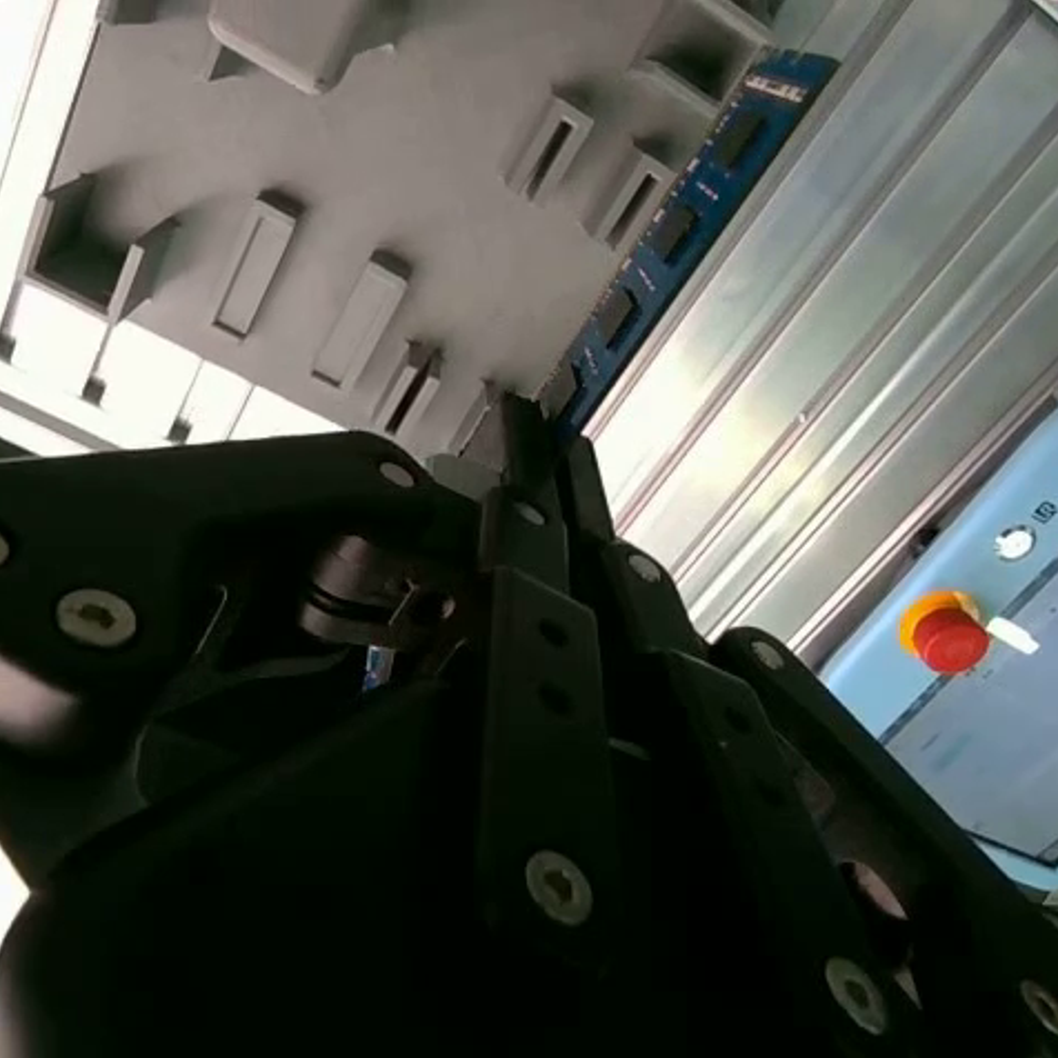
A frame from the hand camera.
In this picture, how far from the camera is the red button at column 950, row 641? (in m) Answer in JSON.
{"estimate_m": 0.384}
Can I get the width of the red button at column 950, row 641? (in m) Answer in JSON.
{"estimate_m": 0.029}
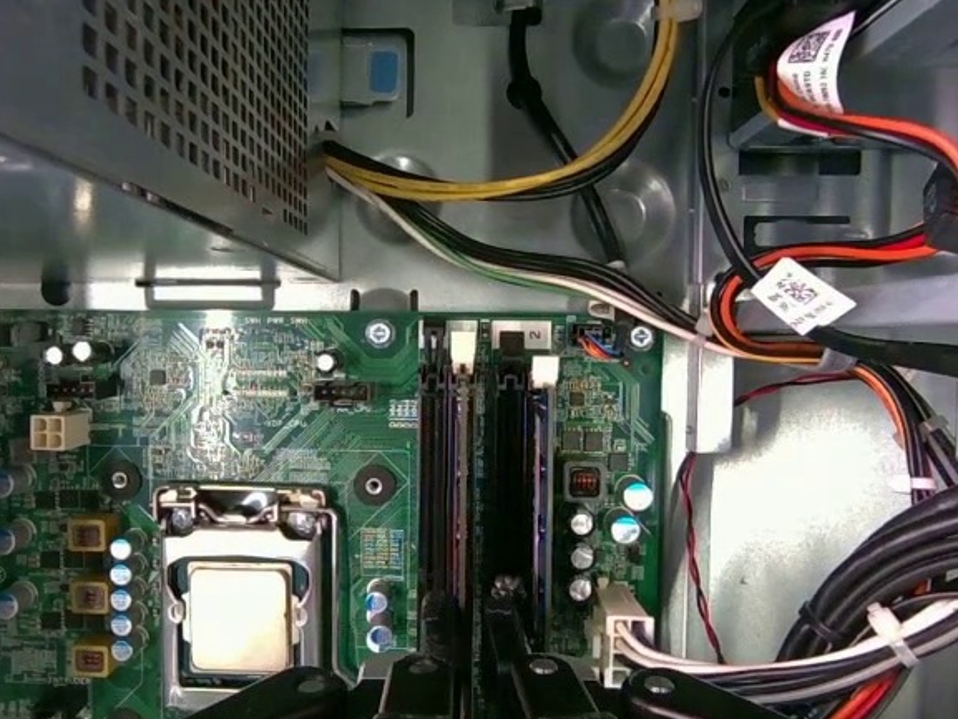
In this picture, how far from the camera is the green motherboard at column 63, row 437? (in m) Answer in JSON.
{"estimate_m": 0.183}
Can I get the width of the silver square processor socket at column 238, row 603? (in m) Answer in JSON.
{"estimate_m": 0.031}
